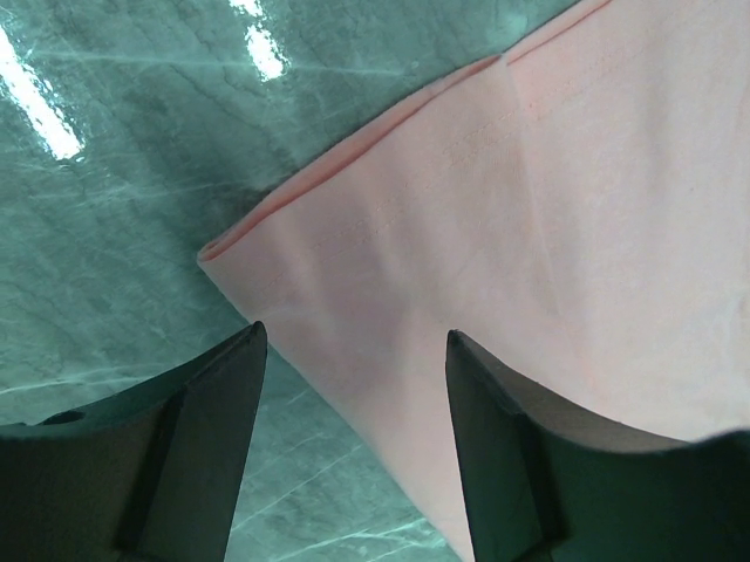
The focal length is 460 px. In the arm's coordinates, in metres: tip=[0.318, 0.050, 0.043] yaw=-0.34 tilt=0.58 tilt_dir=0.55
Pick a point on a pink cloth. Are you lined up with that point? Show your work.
Pink cloth: at (547, 205)
Where the gripper would land: (327, 296)
Error right in the image ≈ 0.096 m
Error up in the image ≈ 0.029 m
Image right, in the arm's axes = (cos(yaw), sin(yaw)) = (cos(-0.34), sin(-0.34)) = (0.943, -0.333)
Image up, in the arm's axes = (-sin(yaw), cos(yaw)) = (0.333, 0.943)
Move = error right × image right + error up × image up = 0.096 × (0.943, -0.333) + 0.029 × (0.333, 0.943) = (0.100, -0.005) m
Target = tip + move = (0.318, 0.050) + (0.100, -0.005) = (0.418, 0.045) m
Length of the move = √(0.100² + (-0.005)²) = 0.100 m
Lined up (within 0.02 m)? 0.100 ≥ 0.02, so no
